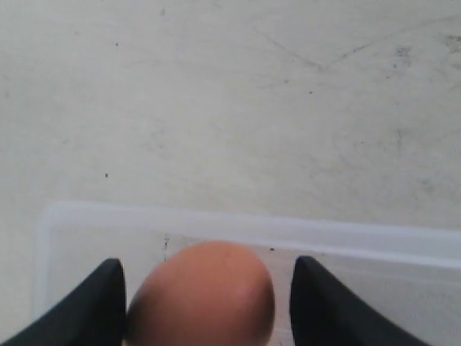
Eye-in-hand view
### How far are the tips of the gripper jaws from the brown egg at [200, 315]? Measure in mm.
16

